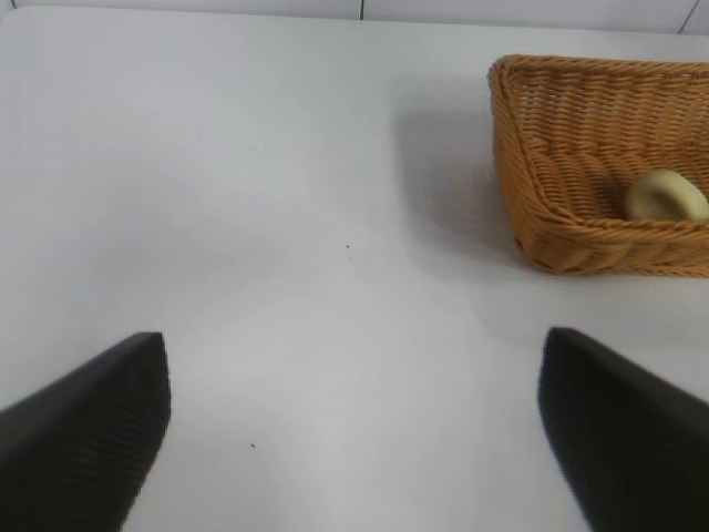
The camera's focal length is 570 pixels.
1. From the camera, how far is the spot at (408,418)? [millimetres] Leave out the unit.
358
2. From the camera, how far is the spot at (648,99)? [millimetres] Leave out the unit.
501
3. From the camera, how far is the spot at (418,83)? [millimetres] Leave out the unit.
593
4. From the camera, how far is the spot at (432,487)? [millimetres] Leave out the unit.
332
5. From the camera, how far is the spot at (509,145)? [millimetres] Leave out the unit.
419
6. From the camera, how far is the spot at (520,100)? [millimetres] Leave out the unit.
495
